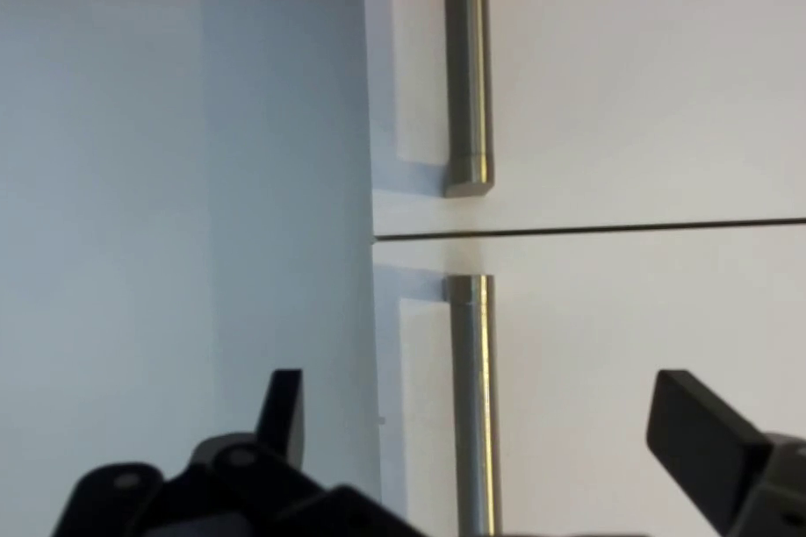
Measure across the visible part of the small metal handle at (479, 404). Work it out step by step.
Physical span ≈ 1.5 cm
Opposite edges: (454, 406), (497, 404)
Apparent span = √((497 - 454)² + (406 - 404)²) = 43 px
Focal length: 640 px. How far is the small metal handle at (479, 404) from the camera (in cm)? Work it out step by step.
Depth = focal length · physical span / apparent span = 640 · 1.5 / 43 = 22.3 cm
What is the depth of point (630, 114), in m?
0.26
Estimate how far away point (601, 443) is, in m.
0.27
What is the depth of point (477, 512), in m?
0.23
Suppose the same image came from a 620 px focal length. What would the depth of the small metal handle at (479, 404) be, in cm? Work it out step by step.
Depth = focal length · physical span / apparent span = 620 · 1.5 / 43 = 21.6 cm
